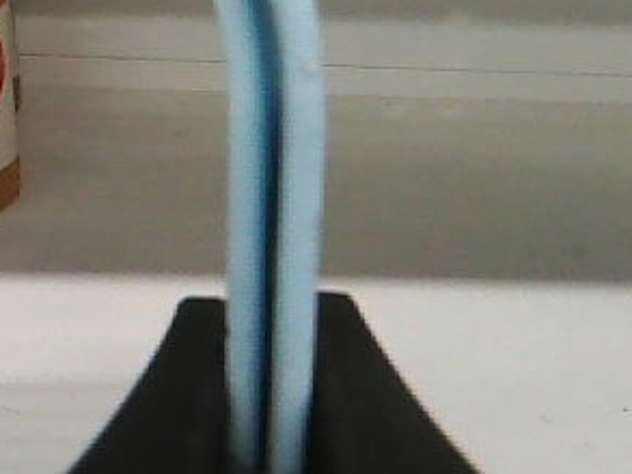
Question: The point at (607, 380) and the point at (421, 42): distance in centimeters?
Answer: 28.9 centimetres

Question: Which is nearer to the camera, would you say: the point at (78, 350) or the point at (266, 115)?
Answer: the point at (266, 115)

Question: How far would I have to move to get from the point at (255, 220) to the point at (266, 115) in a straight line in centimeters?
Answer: 1.0 centimetres

